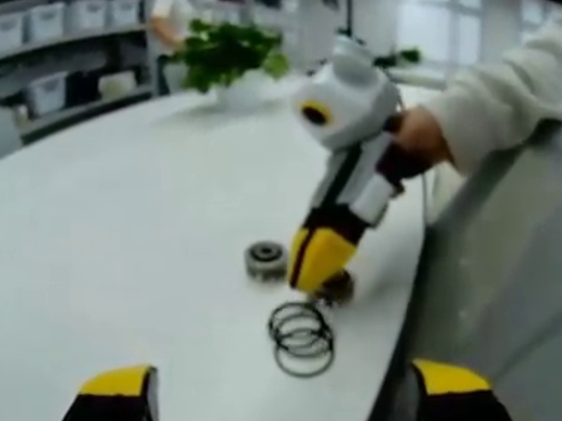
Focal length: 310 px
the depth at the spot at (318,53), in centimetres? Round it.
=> 479 centimetres.
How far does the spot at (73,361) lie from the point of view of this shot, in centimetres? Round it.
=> 19 centimetres.
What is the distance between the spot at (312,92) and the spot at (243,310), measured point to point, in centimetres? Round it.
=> 19 centimetres.
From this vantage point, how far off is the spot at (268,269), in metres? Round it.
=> 0.28 metres.
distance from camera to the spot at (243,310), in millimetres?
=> 255 millimetres.
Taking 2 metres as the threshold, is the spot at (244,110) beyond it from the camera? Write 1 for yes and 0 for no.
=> 0
